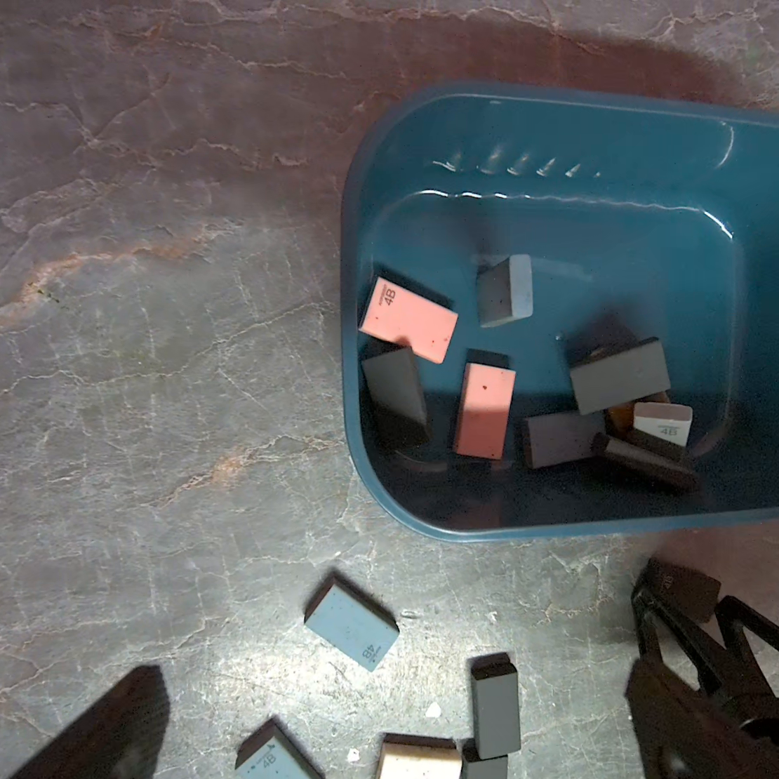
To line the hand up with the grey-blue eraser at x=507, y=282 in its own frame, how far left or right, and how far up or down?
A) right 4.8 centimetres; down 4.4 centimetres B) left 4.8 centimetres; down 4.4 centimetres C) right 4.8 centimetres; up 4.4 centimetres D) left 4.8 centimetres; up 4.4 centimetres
C)
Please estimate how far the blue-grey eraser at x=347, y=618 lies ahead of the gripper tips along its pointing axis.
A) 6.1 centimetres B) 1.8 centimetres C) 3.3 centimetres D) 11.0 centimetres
D)
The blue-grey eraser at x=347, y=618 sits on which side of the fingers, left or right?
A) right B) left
B)
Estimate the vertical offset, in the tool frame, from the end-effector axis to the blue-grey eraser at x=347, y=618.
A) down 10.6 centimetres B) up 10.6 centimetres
A)
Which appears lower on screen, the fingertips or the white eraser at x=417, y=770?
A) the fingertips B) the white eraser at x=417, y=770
B)
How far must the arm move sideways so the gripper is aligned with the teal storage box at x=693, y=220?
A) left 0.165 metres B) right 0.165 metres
B)
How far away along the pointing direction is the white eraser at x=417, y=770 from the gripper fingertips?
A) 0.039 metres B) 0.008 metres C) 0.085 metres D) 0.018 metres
C)
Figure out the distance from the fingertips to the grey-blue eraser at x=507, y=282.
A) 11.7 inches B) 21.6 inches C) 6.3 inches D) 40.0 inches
C)
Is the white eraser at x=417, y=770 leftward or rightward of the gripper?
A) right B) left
A)
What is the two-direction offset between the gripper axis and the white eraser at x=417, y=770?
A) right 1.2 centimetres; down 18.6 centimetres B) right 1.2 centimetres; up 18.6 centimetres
A)
